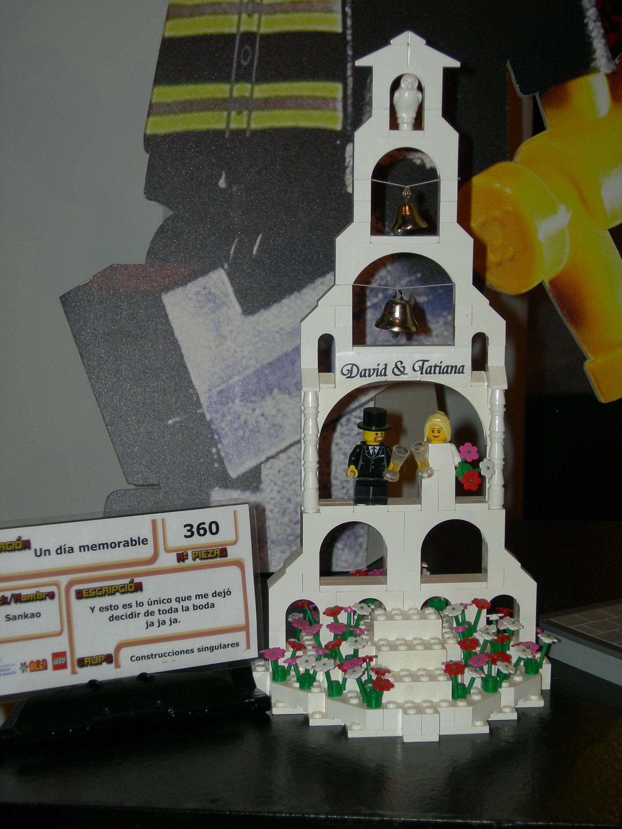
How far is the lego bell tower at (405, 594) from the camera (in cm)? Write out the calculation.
Opposite edges: (361, 57), (410, 742)
Physical size ≈ 32.1 cm
Apparent size = √((410 − 361)² + (742 − 57)²) = 687 px
Focal length ≈ 1770 px
Distance = focal length × physical size / apparent size = 1770 × 32.1 / 687 = 82.7 cm
